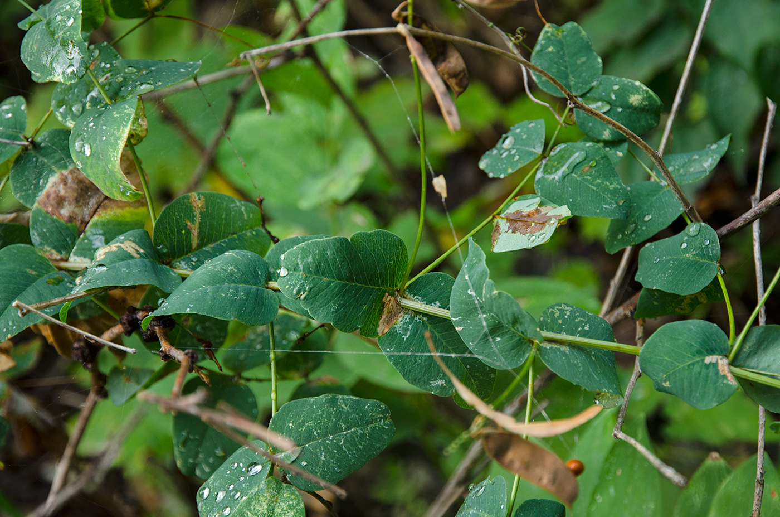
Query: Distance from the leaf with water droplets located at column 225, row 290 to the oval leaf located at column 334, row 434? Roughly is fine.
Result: ~7 cm
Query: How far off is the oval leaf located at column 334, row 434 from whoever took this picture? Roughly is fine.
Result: ~22 cm
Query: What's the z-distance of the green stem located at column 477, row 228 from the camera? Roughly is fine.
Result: ~23 cm
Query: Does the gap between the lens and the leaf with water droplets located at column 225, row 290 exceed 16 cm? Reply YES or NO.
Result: YES
